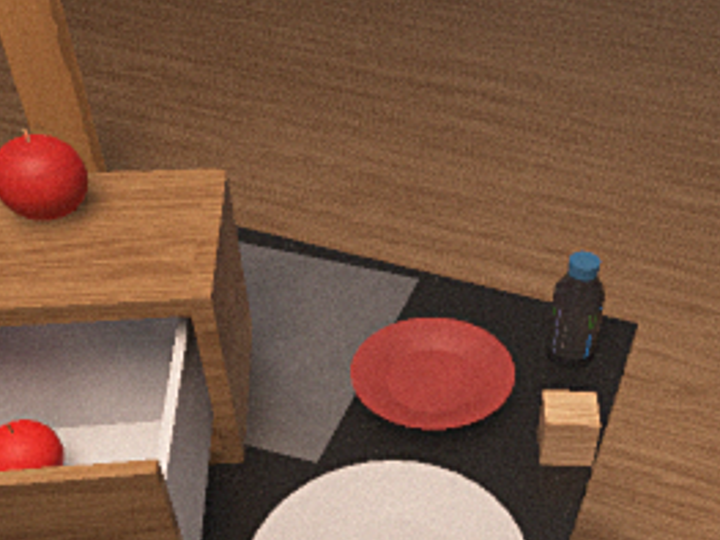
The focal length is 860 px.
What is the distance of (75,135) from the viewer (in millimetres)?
2192

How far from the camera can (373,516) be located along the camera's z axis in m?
0.715

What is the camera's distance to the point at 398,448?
0.784 meters

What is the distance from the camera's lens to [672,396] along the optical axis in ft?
6.394

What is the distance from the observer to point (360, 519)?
713 millimetres

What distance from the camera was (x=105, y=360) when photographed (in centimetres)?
75.3

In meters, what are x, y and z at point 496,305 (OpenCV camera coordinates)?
(0.154, 0.041, 0.948)

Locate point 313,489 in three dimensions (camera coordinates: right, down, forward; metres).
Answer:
(-0.038, 0.186, 0.722)

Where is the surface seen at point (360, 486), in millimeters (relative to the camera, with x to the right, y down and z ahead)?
(1, 187, 728)

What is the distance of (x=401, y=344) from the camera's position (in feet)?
2.904

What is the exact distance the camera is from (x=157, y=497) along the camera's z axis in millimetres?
571

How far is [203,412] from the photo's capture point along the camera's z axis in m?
0.757
